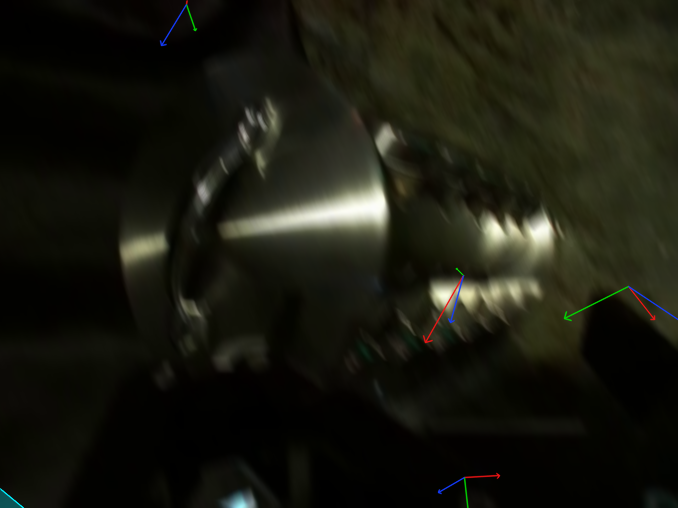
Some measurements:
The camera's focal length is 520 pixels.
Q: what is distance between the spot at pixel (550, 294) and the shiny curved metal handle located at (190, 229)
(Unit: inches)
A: Approximately 14.8 inches.
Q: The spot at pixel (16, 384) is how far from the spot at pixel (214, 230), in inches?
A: Approximately 12.3 inches.
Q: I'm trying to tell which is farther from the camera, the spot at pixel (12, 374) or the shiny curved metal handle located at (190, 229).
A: The spot at pixel (12, 374).
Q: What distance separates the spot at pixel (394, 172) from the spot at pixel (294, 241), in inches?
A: Approximately 2.3 inches.
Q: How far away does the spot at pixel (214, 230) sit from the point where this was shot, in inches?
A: Approximately 9.9 inches.
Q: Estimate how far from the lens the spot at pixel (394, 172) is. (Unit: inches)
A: Approximately 9.7 inches.
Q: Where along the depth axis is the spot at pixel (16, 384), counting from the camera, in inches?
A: Approximately 17.5 inches.
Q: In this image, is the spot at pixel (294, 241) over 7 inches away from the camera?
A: Yep.
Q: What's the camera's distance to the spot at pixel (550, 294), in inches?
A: Approximately 19.6 inches.
